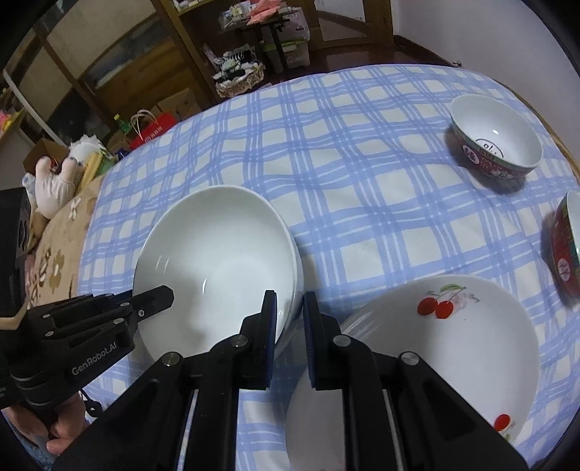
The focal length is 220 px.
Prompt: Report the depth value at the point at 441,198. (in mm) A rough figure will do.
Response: 155 mm

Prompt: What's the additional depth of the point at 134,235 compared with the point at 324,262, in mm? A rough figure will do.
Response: 89 mm

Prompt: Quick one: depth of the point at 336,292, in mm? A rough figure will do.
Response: 160 mm

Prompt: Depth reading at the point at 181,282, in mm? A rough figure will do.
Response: 178 mm

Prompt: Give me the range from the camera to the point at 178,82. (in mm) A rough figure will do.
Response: 919 mm

